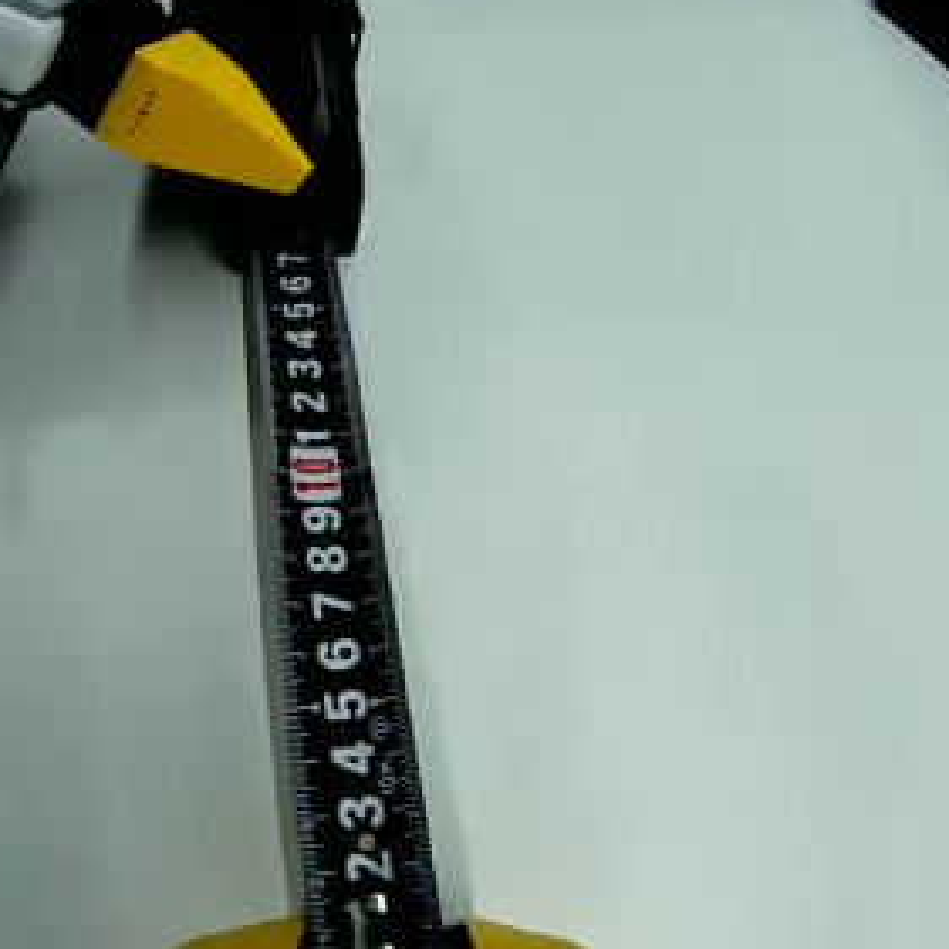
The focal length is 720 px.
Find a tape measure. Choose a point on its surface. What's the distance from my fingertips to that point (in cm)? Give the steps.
Where the fingertips would meet: at (405, 893), depth ≈ 12.5 cm
Tape measure: at (346, 731), depth ≈ 11.9 cm
Ahead = object depth - fingertip depth = 11.9 - 12.5 = -0.6 cm
Right of the fingertips ≈ -1.1 cm
Down from the fingertips ≈ -3.4 cm
Straight-line distance = sqrt(ahead^2 + right^2 + down^2) = sqrt((-0.6)^2 + (-1.1)^2 + (-3.4)^2) = 3.6 cm
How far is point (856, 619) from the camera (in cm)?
14.4
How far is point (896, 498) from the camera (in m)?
0.155
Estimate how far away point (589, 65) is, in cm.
22.9
